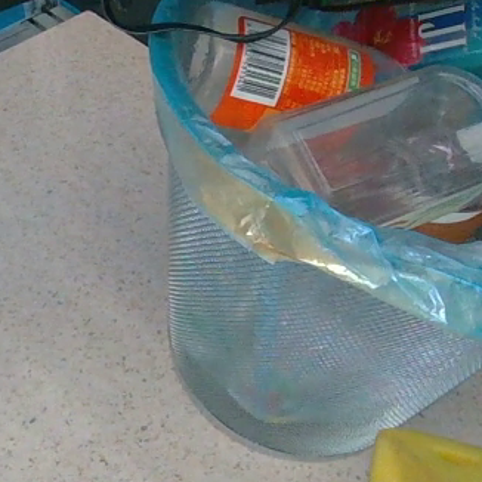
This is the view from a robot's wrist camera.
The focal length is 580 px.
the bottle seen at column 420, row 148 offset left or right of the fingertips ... 109 mm right.
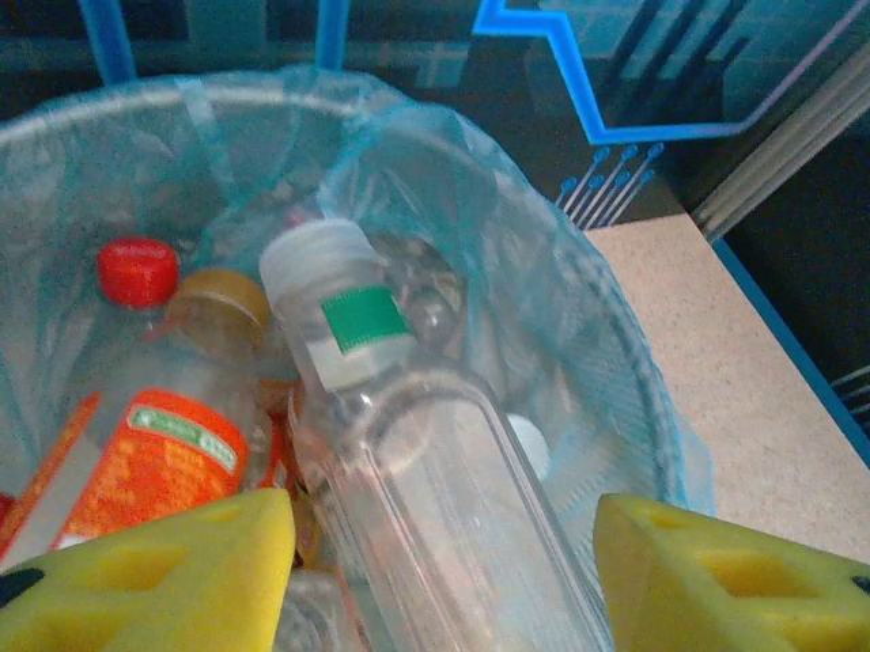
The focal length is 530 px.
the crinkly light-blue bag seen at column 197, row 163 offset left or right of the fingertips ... 102 mm left.
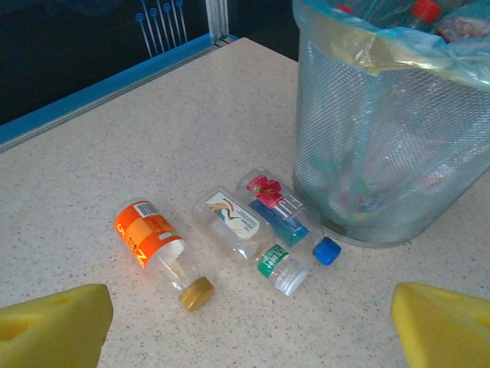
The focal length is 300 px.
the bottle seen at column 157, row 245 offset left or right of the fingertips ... 107 mm left.
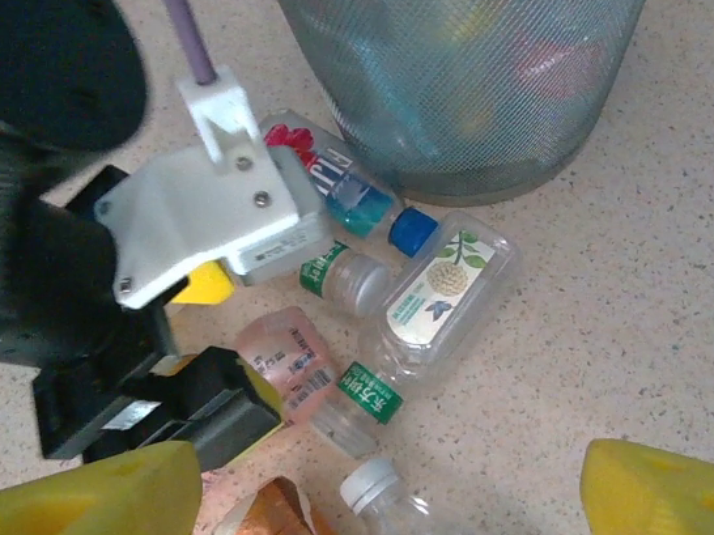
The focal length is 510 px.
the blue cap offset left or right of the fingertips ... 17 mm right.
